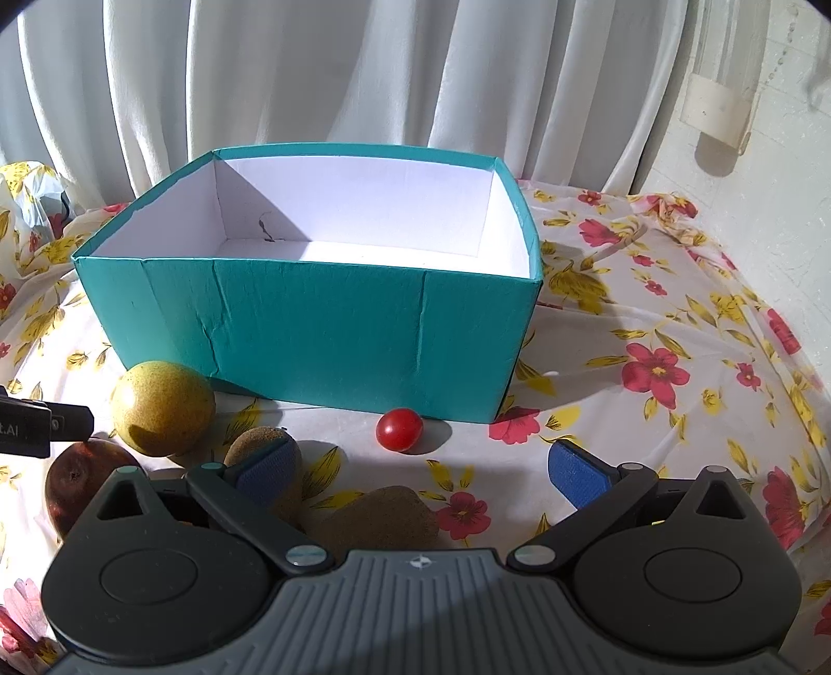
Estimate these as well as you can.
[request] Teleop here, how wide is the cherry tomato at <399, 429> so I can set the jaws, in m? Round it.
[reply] Close to 0.03m.
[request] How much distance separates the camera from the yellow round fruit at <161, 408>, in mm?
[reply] Roughly 174mm from the viewpoint.
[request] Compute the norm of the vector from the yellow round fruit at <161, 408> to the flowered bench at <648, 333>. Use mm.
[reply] Somewhere around 392mm.
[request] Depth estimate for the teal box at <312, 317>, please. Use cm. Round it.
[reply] Somewhere near 19cm.
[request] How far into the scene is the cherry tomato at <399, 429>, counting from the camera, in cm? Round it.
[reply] Approximately 21cm.
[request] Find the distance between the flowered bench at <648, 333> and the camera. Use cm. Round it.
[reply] I'd say 33cm.
